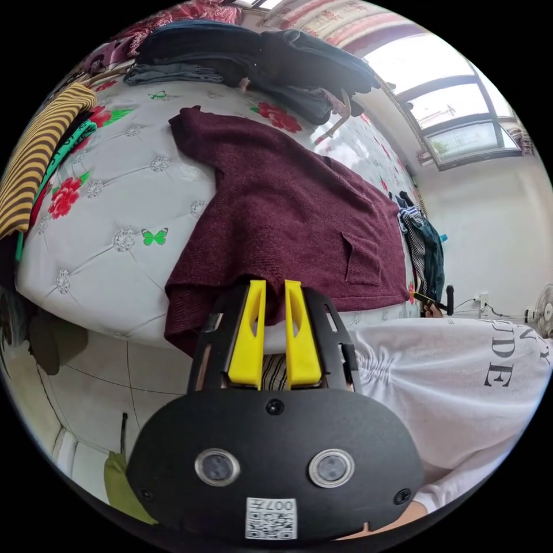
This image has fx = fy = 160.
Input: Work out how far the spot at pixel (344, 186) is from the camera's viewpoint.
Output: The spot at pixel (344, 186) appears at a camera distance of 36.8 centimetres.
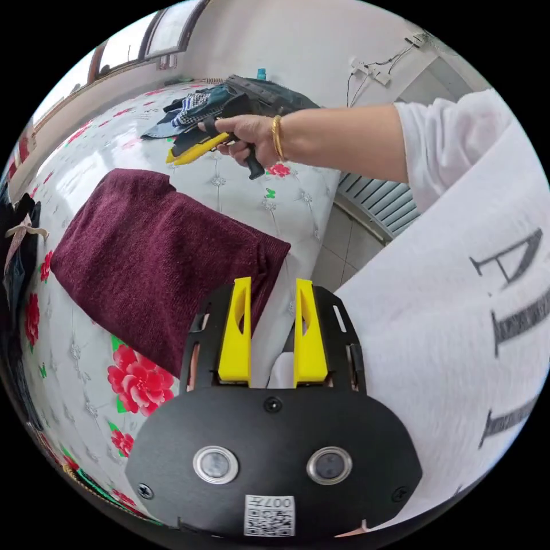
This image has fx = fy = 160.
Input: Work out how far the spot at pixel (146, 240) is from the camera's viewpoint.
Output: The spot at pixel (146, 240) appears at a camera distance of 21.3 centimetres.
